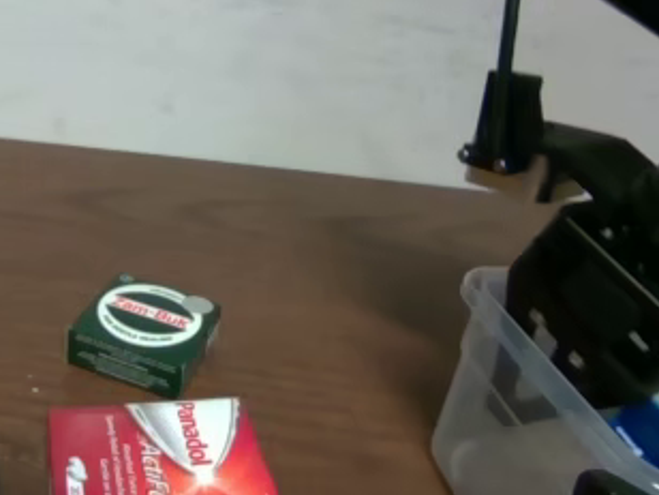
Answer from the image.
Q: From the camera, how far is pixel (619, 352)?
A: 27.2 centimeters
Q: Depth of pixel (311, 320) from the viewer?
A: 43.8 centimeters
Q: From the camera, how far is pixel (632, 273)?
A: 26.5 centimeters
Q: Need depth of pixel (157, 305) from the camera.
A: 36.9 centimeters
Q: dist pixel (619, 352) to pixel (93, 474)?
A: 20.3 centimeters
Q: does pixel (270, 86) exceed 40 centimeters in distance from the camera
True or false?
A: True
